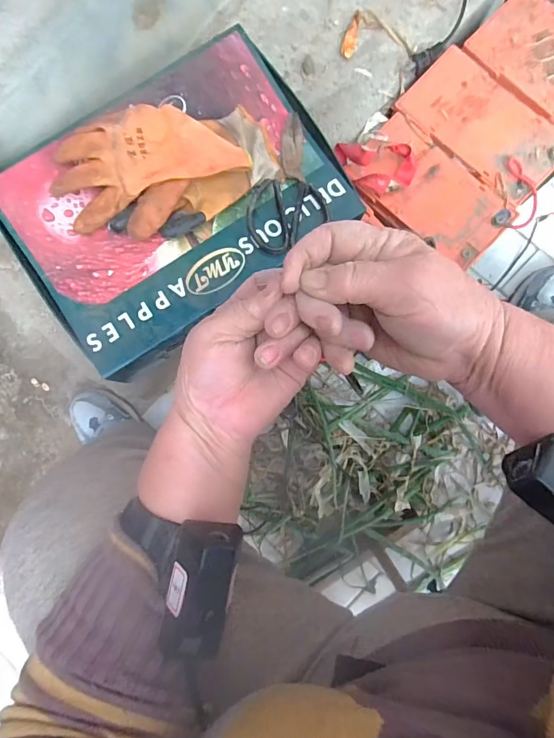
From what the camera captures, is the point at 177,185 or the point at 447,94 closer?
the point at 177,185

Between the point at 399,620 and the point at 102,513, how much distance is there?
22.9 centimetres

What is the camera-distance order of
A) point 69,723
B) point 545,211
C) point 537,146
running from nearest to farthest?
point 69,723, point 537,146, point 545,211

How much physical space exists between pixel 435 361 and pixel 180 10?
1.925ft

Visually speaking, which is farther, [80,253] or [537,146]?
[537,146]

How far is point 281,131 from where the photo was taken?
0.495m

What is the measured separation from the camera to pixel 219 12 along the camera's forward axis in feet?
1.884

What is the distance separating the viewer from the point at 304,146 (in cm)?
49.6

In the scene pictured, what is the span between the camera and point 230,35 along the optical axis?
48.9 centimetres

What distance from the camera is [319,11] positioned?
569mm

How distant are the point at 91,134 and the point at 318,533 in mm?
648

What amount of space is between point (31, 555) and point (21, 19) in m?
0.518

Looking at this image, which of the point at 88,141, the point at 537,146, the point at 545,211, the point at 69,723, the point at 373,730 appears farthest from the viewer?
the point at 545,211

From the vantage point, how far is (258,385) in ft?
0.856

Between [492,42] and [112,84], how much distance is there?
514 mm

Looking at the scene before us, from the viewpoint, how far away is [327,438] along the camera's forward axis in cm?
68.9

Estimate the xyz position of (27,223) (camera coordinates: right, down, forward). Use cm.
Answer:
(-29.1, -16.9, 47.1)

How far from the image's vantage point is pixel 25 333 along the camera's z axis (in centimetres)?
76.6

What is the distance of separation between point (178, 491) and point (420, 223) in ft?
1.612

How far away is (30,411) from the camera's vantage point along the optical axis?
0.770 m

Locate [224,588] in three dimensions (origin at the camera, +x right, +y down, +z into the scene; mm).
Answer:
(-27, 112, 206)

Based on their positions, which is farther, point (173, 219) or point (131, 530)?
point (173, 219)

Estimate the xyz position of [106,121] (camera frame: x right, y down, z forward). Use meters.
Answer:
(-0.183, -0.267, 0.438)
